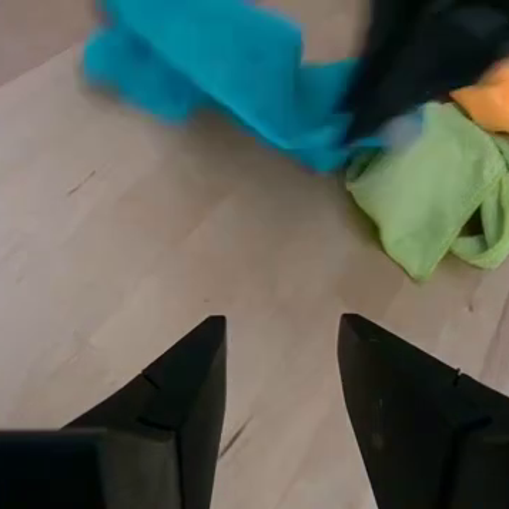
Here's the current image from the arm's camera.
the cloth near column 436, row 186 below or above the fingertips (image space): Above.
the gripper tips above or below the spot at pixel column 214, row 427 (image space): Above.
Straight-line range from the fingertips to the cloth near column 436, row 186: 31.3 centimeters.
